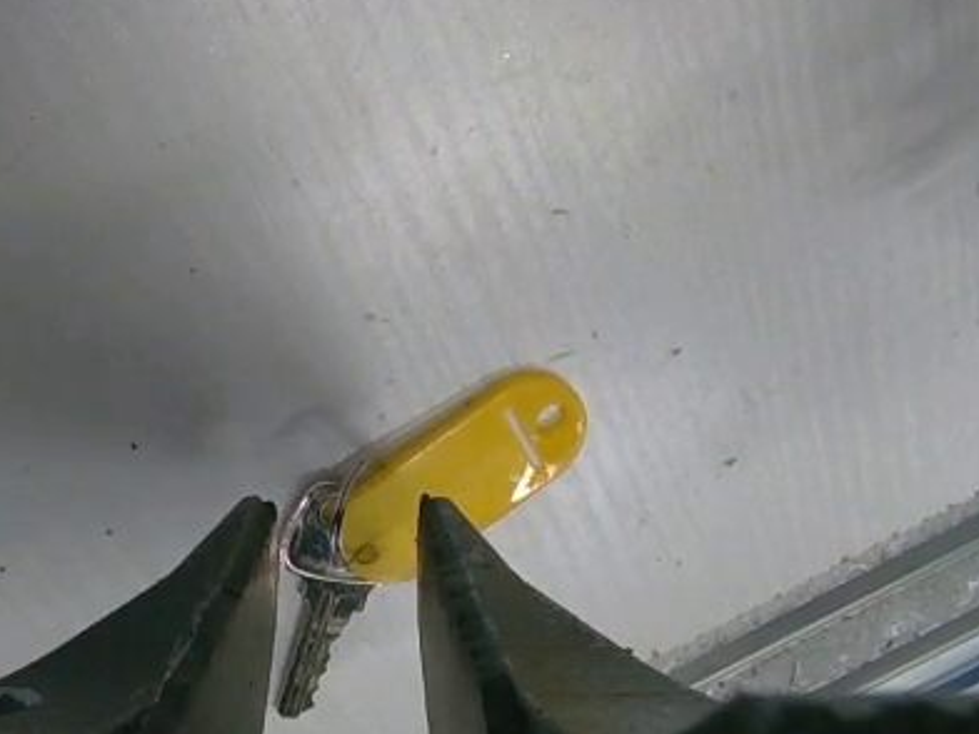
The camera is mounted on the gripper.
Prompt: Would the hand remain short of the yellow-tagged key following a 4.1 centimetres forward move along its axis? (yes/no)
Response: no

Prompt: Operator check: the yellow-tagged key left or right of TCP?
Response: In this image, the yellow-tagged key sits on the gripper's right.

